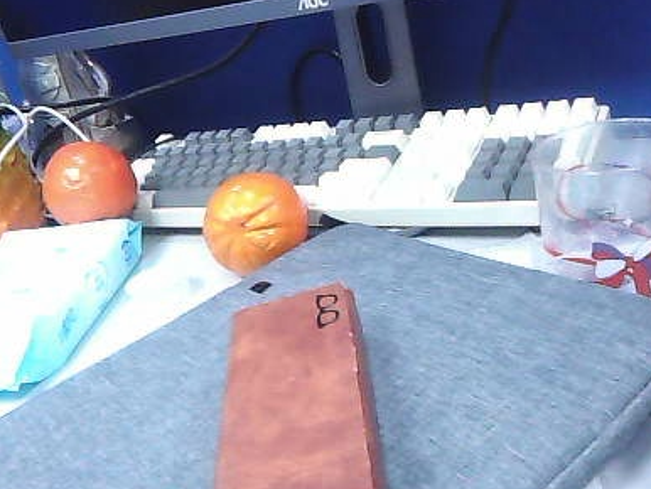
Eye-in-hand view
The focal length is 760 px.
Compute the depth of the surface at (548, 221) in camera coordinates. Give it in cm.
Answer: 43.7
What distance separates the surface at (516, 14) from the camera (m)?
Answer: 0.632
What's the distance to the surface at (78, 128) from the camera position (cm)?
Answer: 73.6
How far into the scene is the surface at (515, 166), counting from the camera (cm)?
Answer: 54.9
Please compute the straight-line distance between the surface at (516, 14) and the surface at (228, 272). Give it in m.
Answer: 0.310
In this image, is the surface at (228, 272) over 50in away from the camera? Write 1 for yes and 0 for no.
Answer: 0
